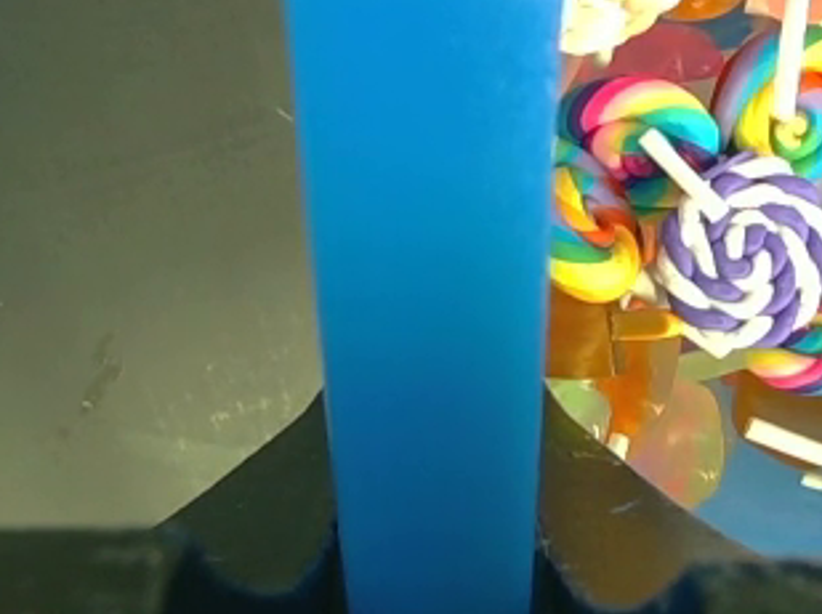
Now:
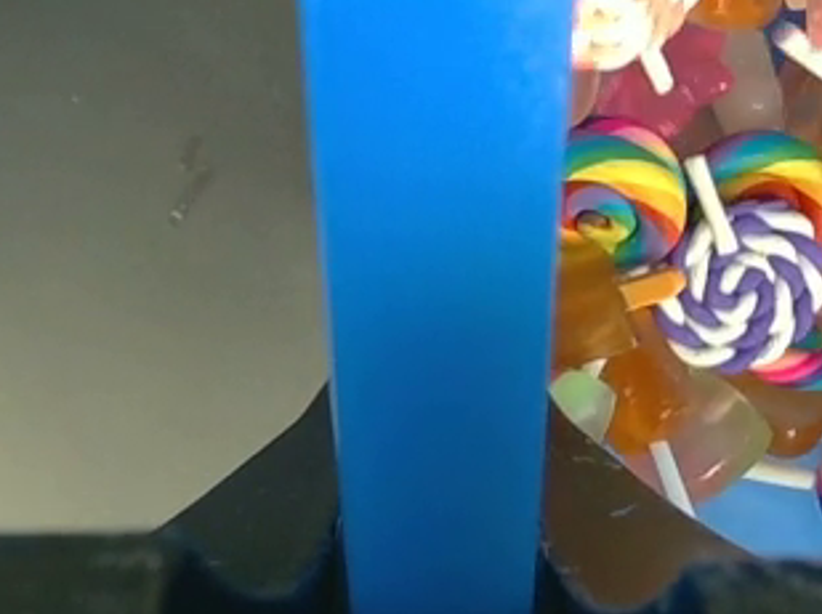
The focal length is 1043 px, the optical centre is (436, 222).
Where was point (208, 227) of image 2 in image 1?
[116, 414]
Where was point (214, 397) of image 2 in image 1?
hidden
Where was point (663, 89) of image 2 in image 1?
hidden
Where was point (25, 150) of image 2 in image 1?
out of view
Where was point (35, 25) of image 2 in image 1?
out of view
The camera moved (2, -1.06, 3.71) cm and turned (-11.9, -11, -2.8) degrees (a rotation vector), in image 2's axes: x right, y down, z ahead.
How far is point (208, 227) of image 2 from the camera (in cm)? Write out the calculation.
Same point in image 1: (116, 414)
Lens distortion: small
Without the rotation = (116, 414) rotated by (11.9, 11, 2.8) degrees = (326, 181)
Parallax in x = 326 − 208 = 118 px
Pixels from centre = 326 − 436 = -110 px
Depth = (focal length × move right − pixels from centre × move ahead) / parallax = (1043 × 2 − (-110) × 3.71) / 118 = (2086 − (-408.1)) / 118 = 2494.1 / 118 = 21.1 cm
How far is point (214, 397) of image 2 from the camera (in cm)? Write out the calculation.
Same point in image 1: hidden, so can't triangulate
Estimated depth ≈ 22.9 cm
